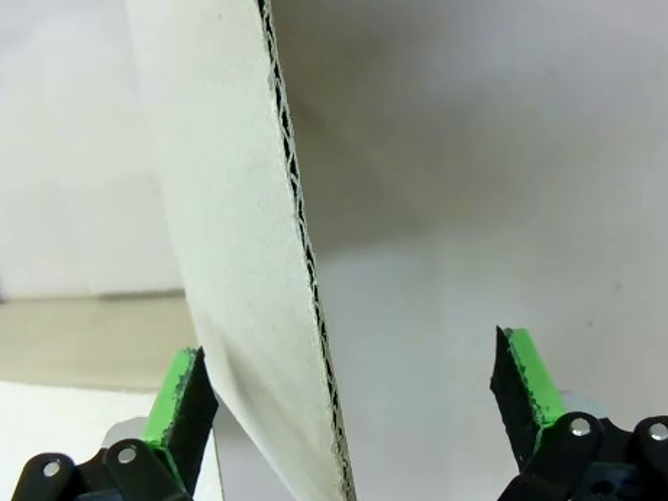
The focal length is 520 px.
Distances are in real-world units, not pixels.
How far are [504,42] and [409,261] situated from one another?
12.4 cm

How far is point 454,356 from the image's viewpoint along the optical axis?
0.296 metres

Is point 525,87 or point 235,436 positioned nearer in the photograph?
point 525,87

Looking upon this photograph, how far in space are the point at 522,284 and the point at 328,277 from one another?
107 millimetres

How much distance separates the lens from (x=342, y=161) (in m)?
0.270

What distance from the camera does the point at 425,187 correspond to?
0.267 m

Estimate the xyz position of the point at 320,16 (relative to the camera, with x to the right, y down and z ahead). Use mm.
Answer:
(-6, -117, 246)

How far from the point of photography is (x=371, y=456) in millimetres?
331

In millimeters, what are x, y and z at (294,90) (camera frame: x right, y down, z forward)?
(-20, -82, 261)

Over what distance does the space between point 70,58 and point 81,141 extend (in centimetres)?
5.0

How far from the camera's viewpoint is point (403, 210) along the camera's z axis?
27.3cm

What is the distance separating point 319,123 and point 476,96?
0.081m

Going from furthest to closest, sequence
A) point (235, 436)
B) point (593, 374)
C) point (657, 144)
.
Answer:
1. point (235, 436)
2. point (593, 374)
3. point (657, 144)

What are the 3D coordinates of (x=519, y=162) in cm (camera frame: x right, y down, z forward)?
(9.4, -4.4, 25.4)

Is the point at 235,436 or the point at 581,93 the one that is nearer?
the point at 581,93

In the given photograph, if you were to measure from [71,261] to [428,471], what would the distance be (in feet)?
0.891

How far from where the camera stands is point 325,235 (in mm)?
285

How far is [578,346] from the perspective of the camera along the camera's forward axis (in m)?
0.281

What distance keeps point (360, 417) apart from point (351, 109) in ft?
0.614

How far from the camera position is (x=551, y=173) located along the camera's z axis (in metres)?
0.252

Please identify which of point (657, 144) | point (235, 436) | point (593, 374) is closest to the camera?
point (657, 144)

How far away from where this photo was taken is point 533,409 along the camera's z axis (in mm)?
107

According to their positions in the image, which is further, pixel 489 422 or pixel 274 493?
pixel 274 493
